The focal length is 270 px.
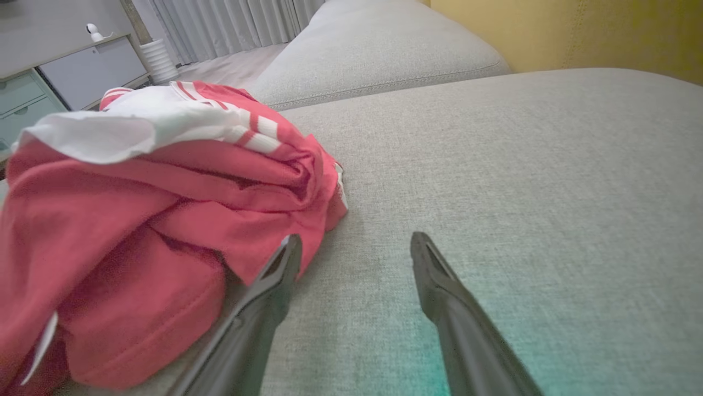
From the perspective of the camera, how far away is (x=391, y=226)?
0.525ft

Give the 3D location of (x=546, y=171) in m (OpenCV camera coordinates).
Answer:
(0.126, -0.031, 0.173)

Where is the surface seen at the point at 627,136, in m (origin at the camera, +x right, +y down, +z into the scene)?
(0.201, -0.061, 0.189)

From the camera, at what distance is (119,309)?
0.348 feet

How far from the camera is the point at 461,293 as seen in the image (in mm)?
78

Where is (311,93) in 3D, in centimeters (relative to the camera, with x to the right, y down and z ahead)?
(-7.9, -24.5, 52.1)

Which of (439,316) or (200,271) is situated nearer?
(439,316)

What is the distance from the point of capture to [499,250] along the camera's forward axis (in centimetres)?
13.8

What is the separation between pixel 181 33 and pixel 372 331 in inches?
166.30

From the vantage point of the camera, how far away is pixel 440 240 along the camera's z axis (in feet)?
0.486

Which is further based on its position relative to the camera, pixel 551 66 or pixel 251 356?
pixel 551 66

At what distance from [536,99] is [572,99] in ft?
0.098

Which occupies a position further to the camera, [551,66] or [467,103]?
[551,66]

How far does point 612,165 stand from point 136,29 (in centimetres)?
367.9

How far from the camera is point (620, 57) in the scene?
399 millimetres

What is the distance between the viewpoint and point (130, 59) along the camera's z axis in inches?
88.72

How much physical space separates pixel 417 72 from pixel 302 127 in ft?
1.045

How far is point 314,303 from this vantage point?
0.443ft

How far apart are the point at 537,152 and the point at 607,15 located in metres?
0.399

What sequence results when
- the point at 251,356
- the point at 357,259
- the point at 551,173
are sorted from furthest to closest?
the point at 551,173 > the point at 357,259 > the point at 251,356

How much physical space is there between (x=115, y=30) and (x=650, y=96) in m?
3.747

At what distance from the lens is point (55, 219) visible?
0.099 metres

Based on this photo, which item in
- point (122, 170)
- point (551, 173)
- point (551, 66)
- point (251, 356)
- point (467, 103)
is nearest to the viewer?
point (251, 356)
